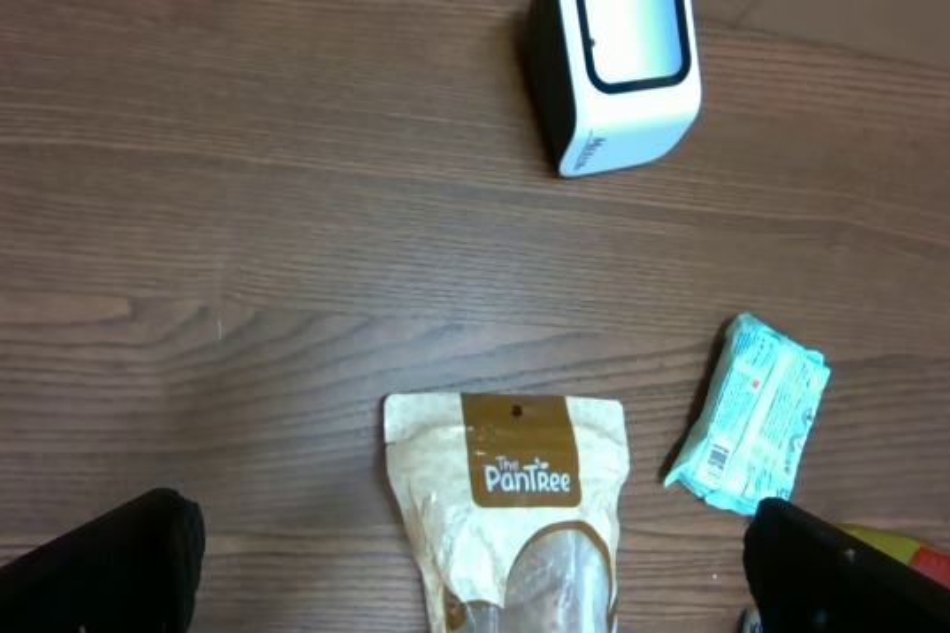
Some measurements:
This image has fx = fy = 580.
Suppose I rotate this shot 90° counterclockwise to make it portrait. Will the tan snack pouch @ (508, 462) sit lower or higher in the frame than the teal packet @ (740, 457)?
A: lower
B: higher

A: lower

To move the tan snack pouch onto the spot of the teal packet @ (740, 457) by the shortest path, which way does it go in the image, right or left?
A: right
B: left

A: right

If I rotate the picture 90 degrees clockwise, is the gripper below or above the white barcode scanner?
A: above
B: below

A: above

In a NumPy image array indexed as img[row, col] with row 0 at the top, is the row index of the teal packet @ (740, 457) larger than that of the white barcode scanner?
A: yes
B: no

A: yes

